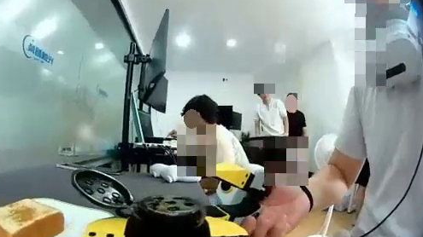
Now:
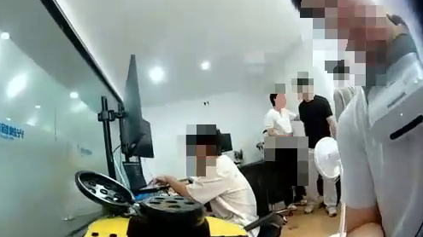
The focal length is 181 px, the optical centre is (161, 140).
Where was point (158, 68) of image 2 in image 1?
[185, 35]
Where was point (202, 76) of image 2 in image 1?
[226, 53]
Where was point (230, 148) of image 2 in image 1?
[238, 128]
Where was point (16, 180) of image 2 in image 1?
[37, 98]
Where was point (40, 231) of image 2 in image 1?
[46, 152]
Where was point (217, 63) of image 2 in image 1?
[243, 43]
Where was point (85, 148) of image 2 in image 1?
[103, 90]
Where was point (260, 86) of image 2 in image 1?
[280, 77]
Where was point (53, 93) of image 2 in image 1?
[84, 33]
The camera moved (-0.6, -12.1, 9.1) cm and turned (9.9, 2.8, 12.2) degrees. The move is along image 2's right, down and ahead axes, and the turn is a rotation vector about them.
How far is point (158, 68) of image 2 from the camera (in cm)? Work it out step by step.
In image 1: (185, 35)
Lens distortion: too large to triangulate
Estimated depth ≈ 234.8 cm
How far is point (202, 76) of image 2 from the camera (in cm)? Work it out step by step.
In image 1: (226, 53)
Lens distortion: too large to triangulate
Estimated depth ≈ 268.4 cm
